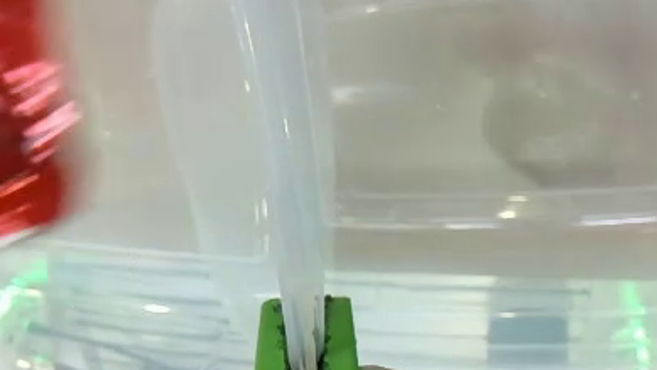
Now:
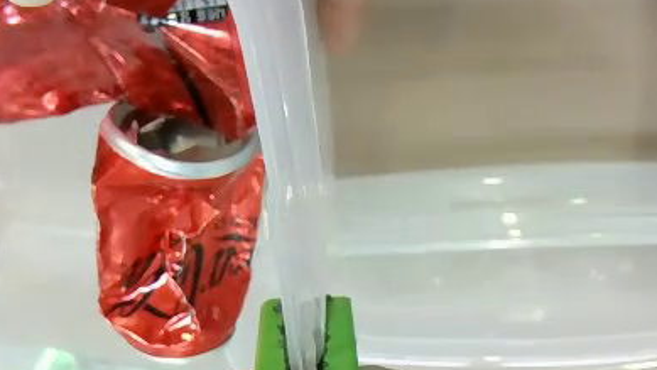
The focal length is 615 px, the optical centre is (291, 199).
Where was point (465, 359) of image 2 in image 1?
[476, 220]
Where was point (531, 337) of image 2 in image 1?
[556, 185]
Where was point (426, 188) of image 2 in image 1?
out of view
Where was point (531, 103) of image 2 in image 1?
out of view
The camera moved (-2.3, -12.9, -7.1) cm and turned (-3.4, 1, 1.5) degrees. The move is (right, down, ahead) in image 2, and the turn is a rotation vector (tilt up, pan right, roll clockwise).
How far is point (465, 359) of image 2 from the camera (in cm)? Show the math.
In image 1: (476, 220)
Lens distortion: too large to triangulate
Depth by eye ≈ 43.0 cm
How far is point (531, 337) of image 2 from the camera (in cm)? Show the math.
In image 1: (556, 185)
Lens distortion: too large to triangulate
Depth by eye ≈ 40.5 cm
